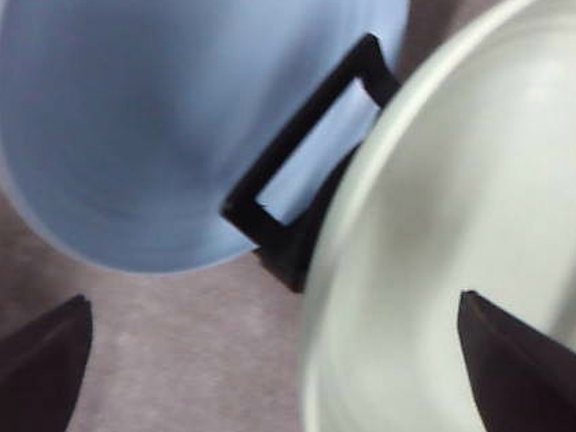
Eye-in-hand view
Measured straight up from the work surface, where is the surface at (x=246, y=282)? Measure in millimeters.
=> 0 mm.
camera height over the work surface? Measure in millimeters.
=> 311 mm.
